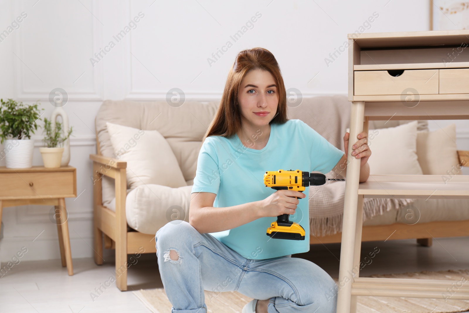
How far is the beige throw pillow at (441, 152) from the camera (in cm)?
258.6
